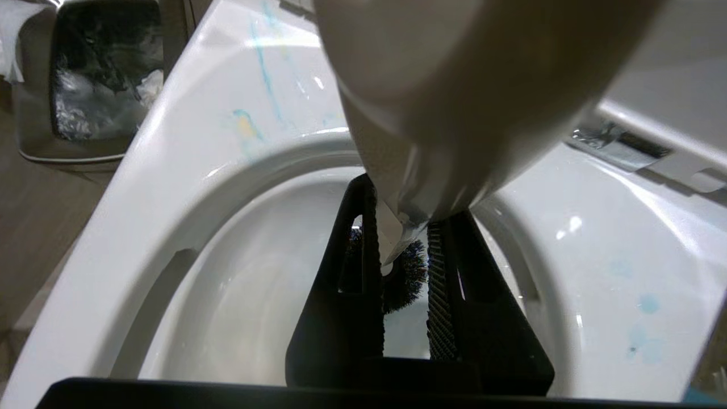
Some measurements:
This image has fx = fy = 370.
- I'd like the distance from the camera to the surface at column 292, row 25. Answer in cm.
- 25.8 centimeters
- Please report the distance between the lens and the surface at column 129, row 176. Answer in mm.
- 239 millimeters
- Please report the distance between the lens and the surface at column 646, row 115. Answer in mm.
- 204 millimeters
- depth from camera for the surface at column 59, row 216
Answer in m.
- 0.590 meters
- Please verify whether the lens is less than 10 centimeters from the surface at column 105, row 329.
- no
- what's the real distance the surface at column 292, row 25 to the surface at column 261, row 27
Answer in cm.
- 2.2 centimeters
